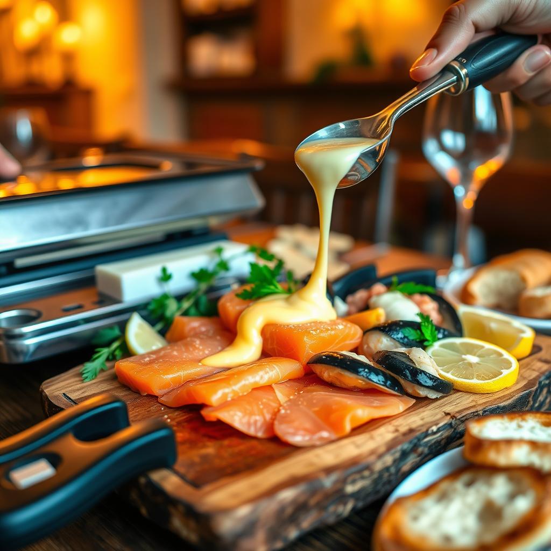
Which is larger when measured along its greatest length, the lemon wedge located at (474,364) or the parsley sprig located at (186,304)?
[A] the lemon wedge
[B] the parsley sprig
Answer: B
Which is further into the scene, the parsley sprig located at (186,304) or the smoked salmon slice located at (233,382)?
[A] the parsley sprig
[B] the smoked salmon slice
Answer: A
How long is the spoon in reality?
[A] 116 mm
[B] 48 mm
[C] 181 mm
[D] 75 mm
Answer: C
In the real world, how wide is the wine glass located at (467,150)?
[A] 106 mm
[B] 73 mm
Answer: B
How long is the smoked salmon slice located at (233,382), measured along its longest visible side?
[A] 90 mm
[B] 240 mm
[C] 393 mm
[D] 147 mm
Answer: A
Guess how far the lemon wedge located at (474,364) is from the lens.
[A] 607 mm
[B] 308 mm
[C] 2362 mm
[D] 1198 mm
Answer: A
